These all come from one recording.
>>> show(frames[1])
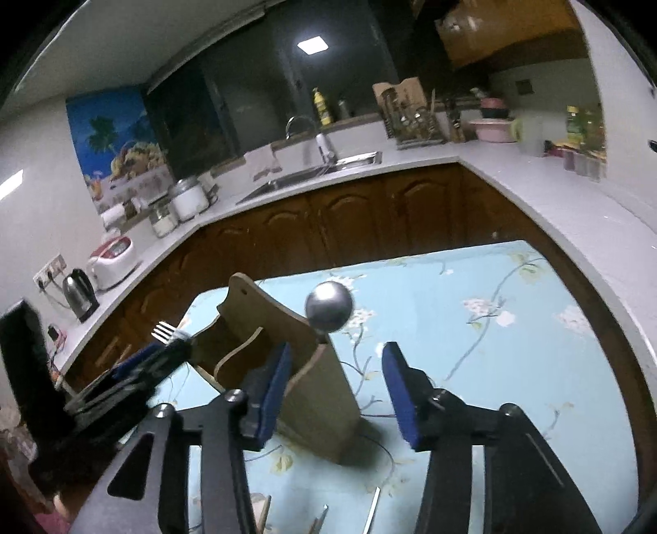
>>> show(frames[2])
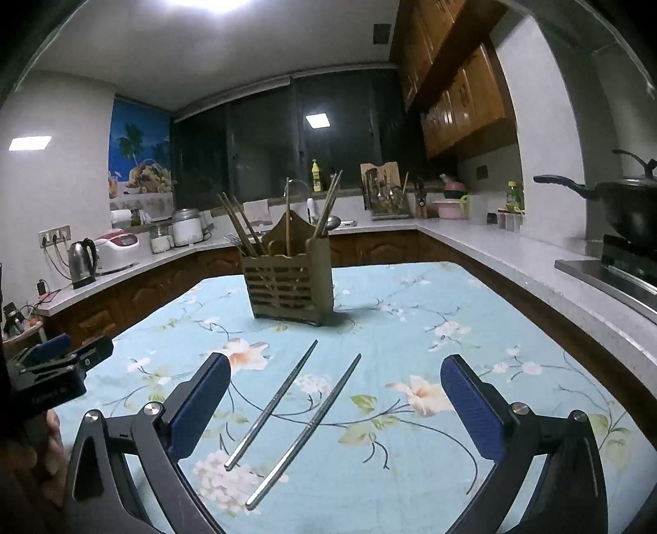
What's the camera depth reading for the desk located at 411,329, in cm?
35.2 cm.

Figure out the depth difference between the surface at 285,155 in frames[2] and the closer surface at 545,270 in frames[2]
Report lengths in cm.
160.6 cm.

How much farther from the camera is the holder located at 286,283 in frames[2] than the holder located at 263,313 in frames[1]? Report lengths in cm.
20.0 cm.

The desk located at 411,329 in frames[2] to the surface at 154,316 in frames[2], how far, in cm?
55.9 cm.

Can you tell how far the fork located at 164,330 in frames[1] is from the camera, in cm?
21.8 cm.

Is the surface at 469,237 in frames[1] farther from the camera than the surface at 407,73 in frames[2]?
No.

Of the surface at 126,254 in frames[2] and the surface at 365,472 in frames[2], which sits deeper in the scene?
The surface at 126,254 in frames[2].

